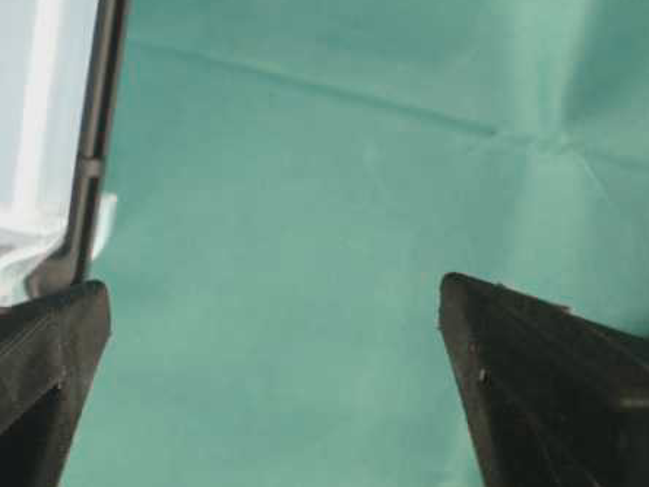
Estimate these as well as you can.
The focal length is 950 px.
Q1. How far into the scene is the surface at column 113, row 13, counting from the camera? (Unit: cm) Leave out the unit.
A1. 27.8

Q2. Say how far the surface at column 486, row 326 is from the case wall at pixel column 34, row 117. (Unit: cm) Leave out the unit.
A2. 13.5

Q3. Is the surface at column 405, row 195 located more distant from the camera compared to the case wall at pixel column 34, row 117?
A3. yes

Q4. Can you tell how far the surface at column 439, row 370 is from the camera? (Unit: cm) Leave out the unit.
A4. 41.4

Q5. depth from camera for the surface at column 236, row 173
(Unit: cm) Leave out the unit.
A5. 39.5

